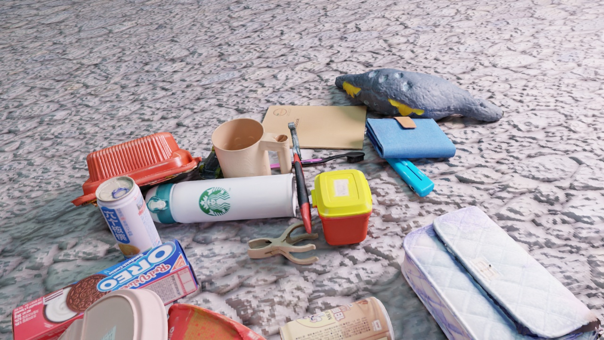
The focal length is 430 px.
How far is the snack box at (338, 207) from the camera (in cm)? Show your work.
Endpoints: (341, 169), (341, 244)
True size ≈ 10.6 cm
Size in the image = 244 − 169 = 75 px
Depth = focal length × true size ÷ size in the image = 430 × 10.6 ÷ 75 = 60.8 cm
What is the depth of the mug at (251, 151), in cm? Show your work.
Endpoints: (213, 147), (289, 147)
True size ≈ 12.4 cm
Size in the image = 289 − 213 = 76 px
Depth = focal length × true size ÷ size in the image = 430 × 12.4 ÷ 76 = 70.2 cm
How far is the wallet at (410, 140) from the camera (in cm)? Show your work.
Endpoints: (369, 139), (449, 139)
True size ≈ 13.9 cm
Size in the image = 449 − 369 = 80 px
Depth = focal length × true size ÷ size in the image = 430 × 13.9 ÷ 80 = 74.7 cm
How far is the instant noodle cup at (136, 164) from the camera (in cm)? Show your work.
Endpoints: (73, 200), (200, 161)
True size ≈ 21.3 cm
Size in the image = √((200 − 73)² + (200 − 161)²) = 133 px
Depth = focal length × true size ÷ size in the image = 430 × 21.3 ÷ 133 = 68.9 cm
